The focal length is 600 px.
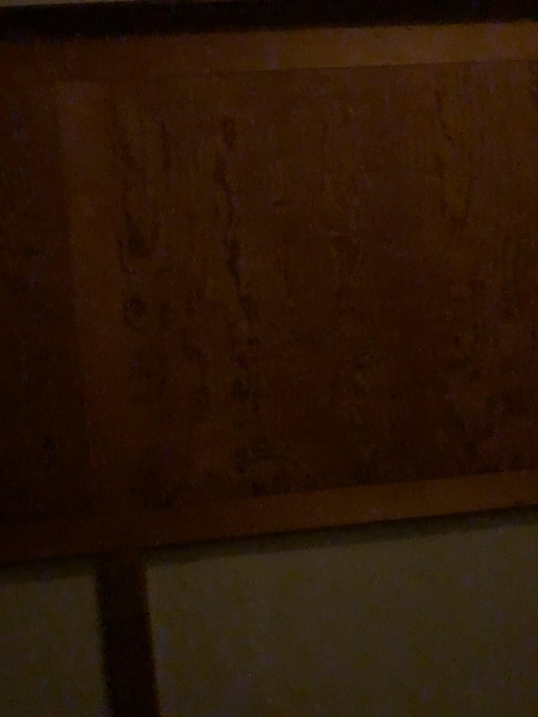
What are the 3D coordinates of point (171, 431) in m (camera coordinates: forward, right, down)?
(1.56, -0.25, 0.21)

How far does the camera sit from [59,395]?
1523 mm

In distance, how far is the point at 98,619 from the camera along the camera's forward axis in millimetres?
1565

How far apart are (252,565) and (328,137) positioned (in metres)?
1.16

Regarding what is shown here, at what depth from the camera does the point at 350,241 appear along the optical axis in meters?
1.60

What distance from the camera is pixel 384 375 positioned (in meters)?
1.62

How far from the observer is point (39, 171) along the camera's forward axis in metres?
1.50

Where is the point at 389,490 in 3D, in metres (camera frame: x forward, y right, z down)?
(1.63, 0.33, 0.38)

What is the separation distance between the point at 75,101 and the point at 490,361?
128 cm

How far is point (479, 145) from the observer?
5.34 ft

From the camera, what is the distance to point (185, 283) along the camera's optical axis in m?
1.55

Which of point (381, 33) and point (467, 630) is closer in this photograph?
point (381, 33)

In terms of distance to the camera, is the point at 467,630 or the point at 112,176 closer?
the point at 112,176

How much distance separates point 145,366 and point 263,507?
48 cm

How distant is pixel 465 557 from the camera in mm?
1685

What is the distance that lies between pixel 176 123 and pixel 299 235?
16.7 inches

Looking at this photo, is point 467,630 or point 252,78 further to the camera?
point 467,630

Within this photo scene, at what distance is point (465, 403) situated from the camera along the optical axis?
1.65 meters

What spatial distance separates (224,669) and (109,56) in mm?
1628

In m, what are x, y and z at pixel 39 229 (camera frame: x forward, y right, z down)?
(1.50, -0.57, -0.30)

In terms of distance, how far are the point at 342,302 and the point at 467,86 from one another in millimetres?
677
